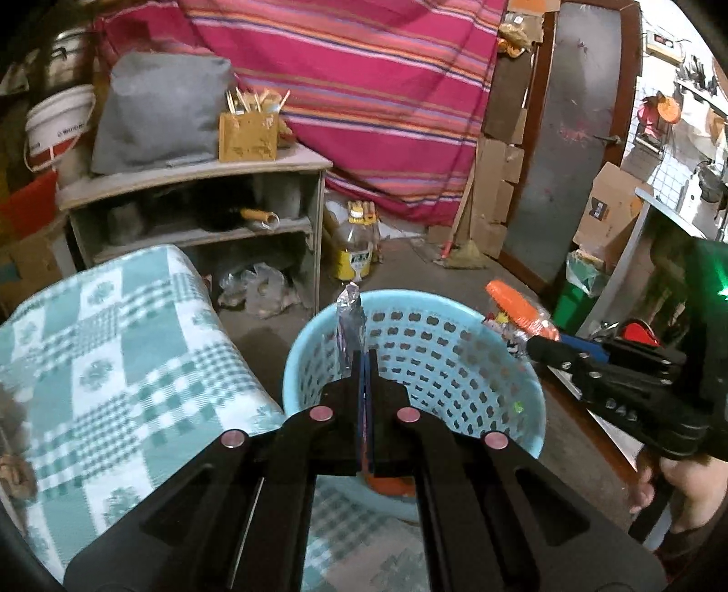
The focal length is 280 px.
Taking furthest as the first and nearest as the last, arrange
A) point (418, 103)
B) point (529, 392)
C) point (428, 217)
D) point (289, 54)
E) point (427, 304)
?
point (428, 217) > point (418, 103) > point (289, 54) > point (427, 304) > point (529, 392)

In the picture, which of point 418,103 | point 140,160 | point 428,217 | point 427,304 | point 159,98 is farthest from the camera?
point 428,217

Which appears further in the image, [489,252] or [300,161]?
[489,252]

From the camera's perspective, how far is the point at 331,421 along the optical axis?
74 millimetres

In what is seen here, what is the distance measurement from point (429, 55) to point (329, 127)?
1.927ft

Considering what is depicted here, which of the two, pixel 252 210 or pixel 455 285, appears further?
pixel 455 285

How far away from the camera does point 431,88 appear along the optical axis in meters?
0.994

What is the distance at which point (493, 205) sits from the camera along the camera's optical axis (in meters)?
1.485

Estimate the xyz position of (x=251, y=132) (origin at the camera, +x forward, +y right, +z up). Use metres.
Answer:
(0.576, -0.278, 0.389)

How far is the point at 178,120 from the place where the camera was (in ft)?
1.640

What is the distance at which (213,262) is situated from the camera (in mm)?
893

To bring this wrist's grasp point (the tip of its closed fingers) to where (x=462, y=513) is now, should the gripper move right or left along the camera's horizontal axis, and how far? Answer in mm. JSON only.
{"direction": "right", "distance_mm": 21}

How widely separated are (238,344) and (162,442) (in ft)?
2.401

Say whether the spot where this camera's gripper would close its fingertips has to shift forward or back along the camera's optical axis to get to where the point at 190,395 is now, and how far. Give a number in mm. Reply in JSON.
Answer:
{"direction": "forward", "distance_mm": 67}

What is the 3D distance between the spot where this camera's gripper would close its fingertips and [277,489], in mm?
85

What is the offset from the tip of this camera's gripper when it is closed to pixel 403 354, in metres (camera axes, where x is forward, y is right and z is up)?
(0.242, 0.054, -0.053)

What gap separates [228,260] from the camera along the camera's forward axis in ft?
2.977

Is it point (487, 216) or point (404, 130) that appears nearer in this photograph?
point (404, 130)

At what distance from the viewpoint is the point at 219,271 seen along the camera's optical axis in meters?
0.877

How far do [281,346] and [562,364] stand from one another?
0.840 metres

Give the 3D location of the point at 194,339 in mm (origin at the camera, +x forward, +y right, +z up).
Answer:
(244, -171, -50)

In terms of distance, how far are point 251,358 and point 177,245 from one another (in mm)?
413

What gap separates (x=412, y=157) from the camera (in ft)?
3.880

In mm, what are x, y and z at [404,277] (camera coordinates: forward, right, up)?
(1317, 192, 59)

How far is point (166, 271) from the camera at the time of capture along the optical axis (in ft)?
1.055

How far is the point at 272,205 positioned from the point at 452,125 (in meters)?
0.966

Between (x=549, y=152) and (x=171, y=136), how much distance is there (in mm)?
1635
